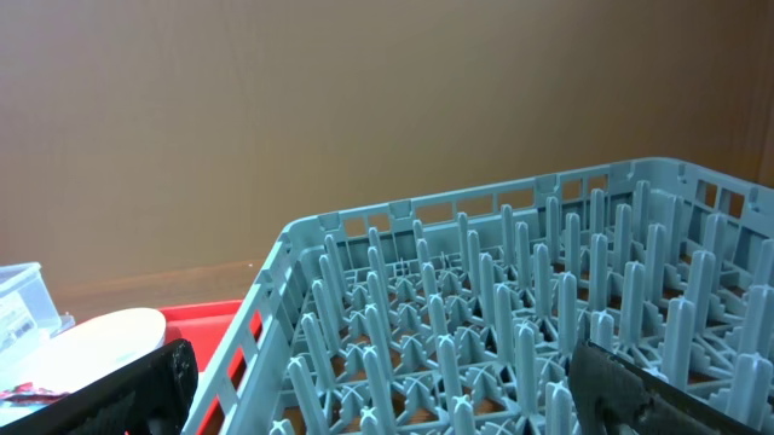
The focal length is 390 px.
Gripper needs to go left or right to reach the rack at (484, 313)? Right, that's it.
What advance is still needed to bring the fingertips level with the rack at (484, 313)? Roughly 0.238 m ahead of the tips.
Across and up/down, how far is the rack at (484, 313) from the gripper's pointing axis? Go 0.097 m right and 0.174 m down.
